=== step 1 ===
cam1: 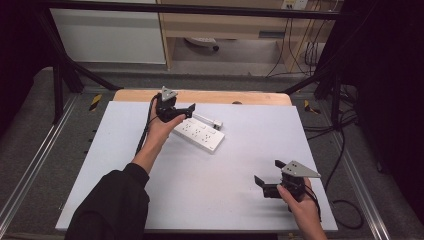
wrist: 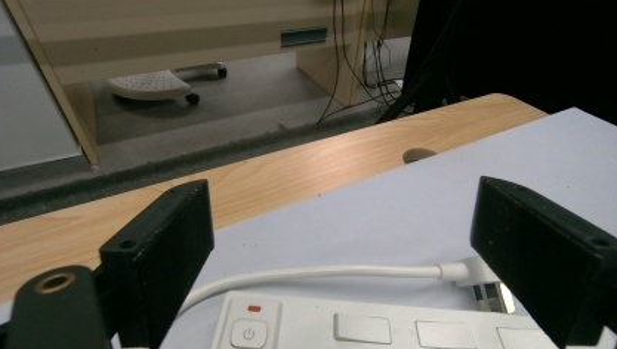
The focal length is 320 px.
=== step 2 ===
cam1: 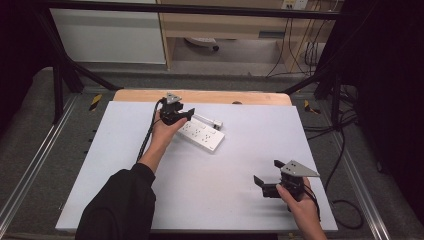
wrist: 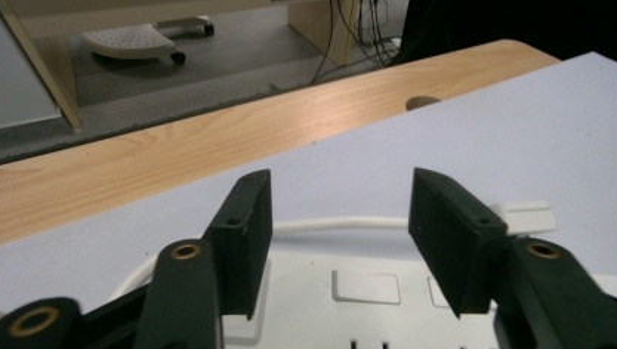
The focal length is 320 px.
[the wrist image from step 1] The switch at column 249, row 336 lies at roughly 160 mm from the camera.
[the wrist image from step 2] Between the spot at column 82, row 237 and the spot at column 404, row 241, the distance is 185 mm.
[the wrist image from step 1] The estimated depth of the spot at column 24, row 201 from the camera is 1098 mm.
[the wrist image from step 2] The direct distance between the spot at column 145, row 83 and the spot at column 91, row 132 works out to 353 mm.
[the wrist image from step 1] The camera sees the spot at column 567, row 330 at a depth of 69 mm.
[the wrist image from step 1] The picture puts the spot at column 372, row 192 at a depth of 284 mm.
